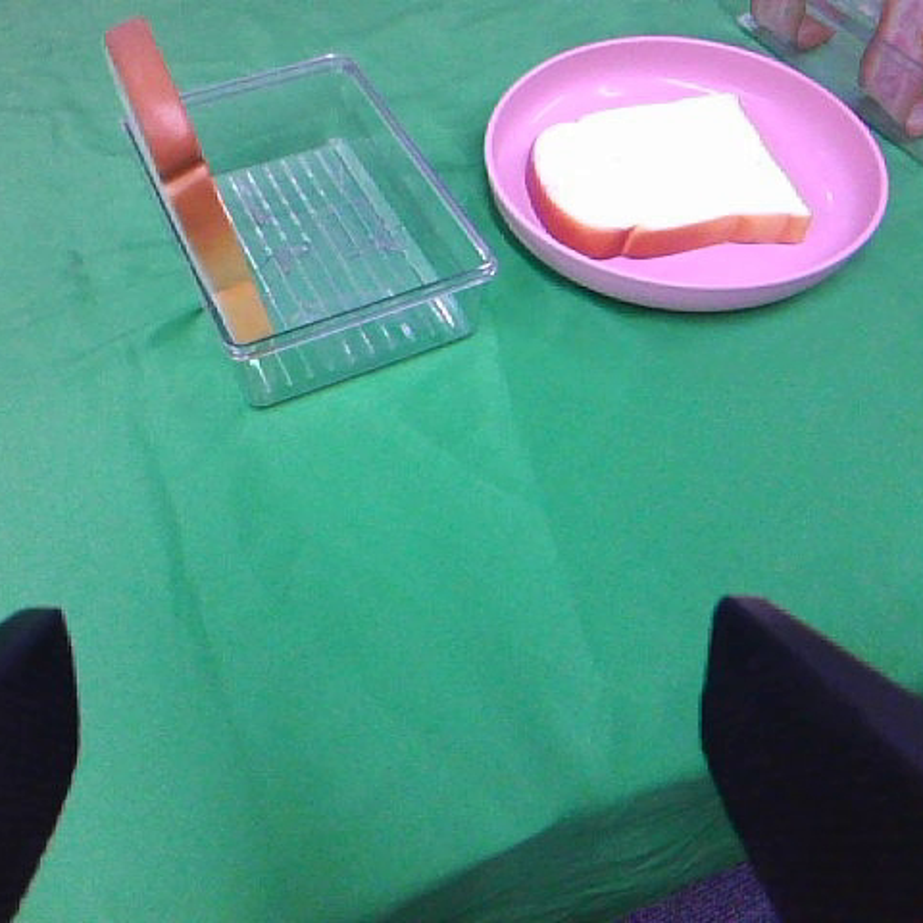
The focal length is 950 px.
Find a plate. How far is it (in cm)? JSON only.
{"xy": [820, 143], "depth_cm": 53.8}
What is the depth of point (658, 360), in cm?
46.6
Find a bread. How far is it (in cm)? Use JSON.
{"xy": [656, 177], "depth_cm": 51.0}
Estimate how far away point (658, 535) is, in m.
0.408
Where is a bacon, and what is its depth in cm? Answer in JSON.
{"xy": [904, 52], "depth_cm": 53.2}
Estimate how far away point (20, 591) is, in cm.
39.5
